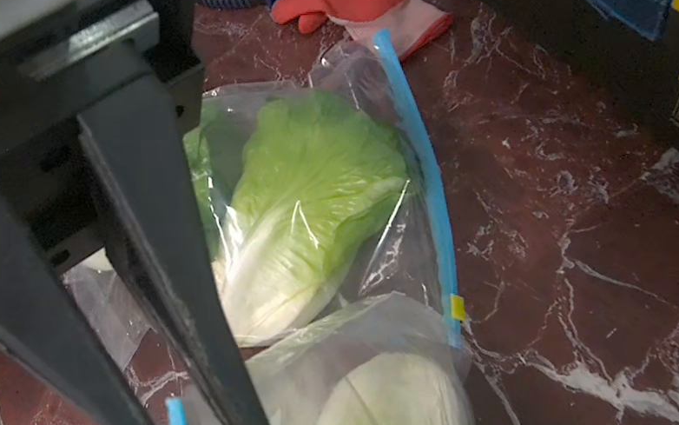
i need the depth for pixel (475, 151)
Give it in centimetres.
Somewhere near 49.9 centimetres.
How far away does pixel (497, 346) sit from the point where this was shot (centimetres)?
The depth is 43.6 centimetres.
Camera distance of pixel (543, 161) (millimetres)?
Around 487 millimetres.
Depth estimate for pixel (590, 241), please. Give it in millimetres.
It's about 457 millimetres away.
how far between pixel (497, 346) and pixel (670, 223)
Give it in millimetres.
Looks like 133 millimetres.
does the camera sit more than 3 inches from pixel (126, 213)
yes
